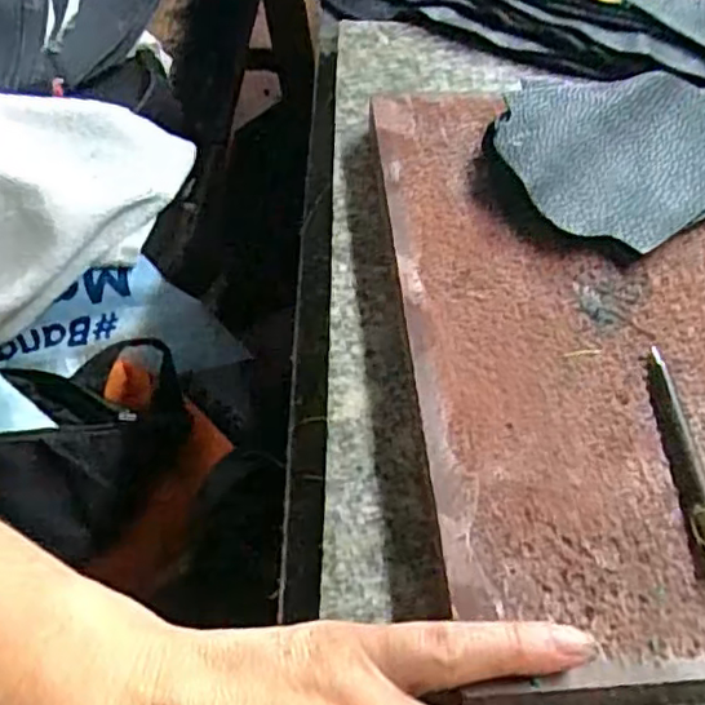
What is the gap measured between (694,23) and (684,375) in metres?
0.251

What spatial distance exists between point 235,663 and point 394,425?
106 millimetres

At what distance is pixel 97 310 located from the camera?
58.9 centimetres

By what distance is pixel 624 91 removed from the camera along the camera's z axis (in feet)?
1.177

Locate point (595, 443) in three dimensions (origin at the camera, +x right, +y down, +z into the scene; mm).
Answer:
(80, 30, 259)

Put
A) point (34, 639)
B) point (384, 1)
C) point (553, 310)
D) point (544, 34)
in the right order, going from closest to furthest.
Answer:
point (34, 639) → point (553, 310) → point (544, 34) → point (384, 1)

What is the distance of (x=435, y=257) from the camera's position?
312 millimetres

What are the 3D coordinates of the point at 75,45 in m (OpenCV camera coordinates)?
(-0.279, -0.309, 0.795)

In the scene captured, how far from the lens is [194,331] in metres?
0.598

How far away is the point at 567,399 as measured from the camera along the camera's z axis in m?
0.270

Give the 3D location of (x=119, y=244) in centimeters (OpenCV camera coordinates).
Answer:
(-17.0, -7.9, 57.5)

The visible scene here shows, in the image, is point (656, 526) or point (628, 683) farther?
point (656, 526)

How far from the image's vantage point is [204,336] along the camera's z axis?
0.601 m

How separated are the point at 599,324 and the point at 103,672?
0.202 m

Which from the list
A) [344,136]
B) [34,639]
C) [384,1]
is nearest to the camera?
[34,639]

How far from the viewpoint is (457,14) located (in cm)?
47.5

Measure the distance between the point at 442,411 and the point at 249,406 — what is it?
1.233 feet

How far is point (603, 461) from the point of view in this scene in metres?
0.254

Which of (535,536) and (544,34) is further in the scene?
(544,34)

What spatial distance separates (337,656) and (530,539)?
68 mm

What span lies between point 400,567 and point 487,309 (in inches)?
4.00

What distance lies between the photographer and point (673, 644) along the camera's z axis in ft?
0.715

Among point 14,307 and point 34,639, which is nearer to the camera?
point 34,639
